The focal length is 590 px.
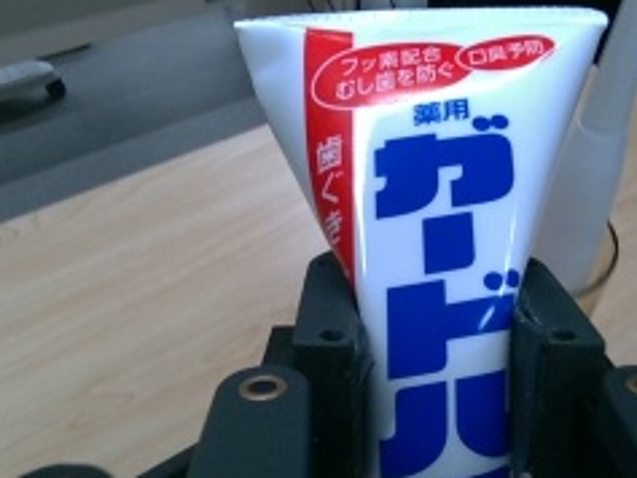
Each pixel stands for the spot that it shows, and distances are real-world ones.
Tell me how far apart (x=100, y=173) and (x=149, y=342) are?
118.7 cm

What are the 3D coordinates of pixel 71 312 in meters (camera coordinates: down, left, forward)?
(0.043, 0.142, 0.346)

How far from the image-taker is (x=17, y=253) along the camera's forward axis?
38.7 centimetres

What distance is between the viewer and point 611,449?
64 mm

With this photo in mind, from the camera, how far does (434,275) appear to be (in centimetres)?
8.4

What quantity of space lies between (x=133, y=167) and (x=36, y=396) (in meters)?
1.190

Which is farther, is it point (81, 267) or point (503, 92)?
point (81, 267)

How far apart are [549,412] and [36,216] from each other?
16.03 inches

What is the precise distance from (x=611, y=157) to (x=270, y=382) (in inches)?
6.63

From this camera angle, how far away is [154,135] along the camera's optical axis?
4.997ft

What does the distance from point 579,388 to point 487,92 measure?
0.043m

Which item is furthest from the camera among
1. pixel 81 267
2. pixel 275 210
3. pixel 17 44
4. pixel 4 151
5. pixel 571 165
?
pixel 4 151

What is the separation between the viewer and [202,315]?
0.337 m

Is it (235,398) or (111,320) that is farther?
(111,320)

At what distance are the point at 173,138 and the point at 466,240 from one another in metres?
1.501

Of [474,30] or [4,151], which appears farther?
[4,151]

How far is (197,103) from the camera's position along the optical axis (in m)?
1.635

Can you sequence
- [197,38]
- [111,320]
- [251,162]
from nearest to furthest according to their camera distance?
[111,320], [251,162], [197,38]

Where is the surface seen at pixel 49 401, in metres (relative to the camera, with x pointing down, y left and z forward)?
(0.083, 0.136, 0.302)

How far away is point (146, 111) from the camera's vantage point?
1.614m

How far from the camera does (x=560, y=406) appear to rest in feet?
0.250

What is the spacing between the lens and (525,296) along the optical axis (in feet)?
0.285

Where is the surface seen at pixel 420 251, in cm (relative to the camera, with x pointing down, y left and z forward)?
(0.2, -1.5, 8.4)
